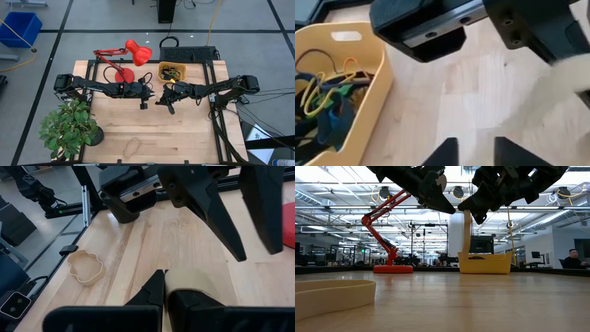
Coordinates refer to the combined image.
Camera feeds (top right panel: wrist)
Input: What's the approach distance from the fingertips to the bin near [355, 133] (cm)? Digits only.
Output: 16.3
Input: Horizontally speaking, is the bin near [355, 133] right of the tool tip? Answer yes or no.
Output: no
